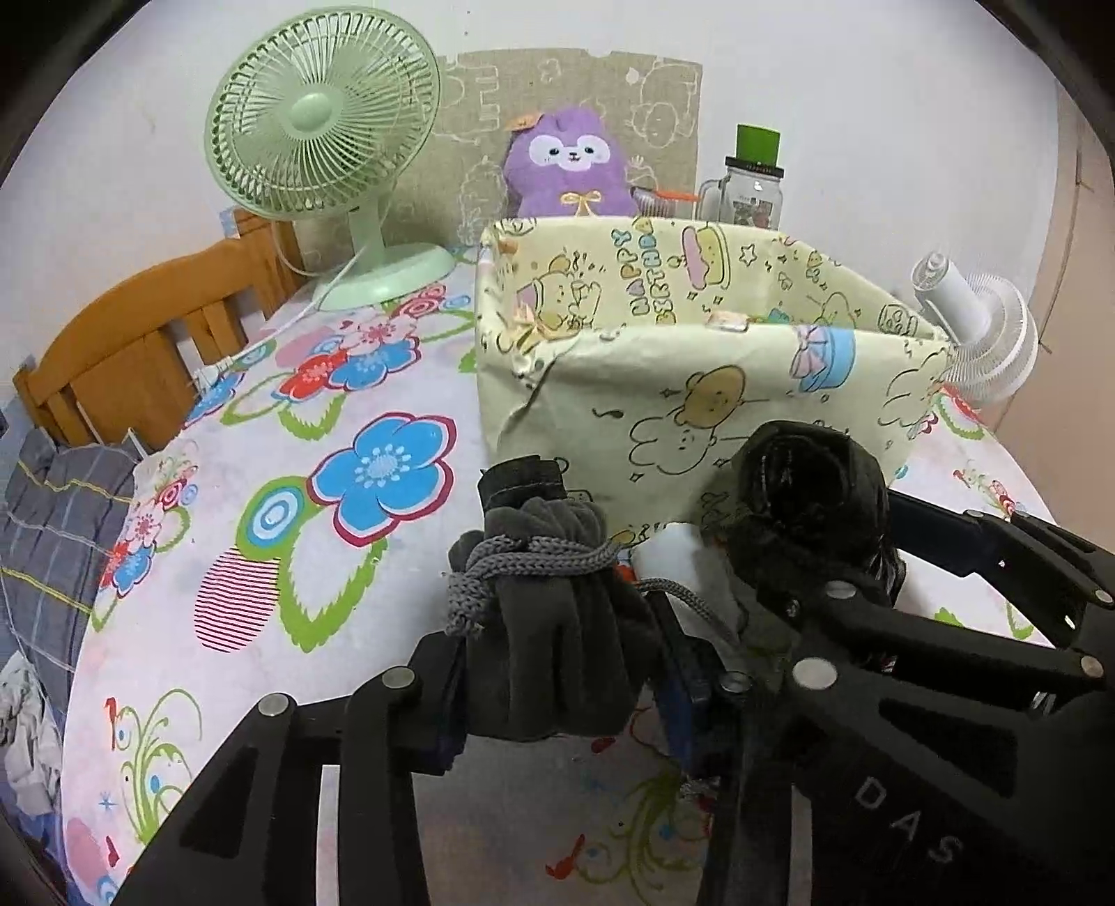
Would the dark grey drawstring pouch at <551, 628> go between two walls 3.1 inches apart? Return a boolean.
true

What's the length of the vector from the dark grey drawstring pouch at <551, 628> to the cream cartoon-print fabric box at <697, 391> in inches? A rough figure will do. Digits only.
3

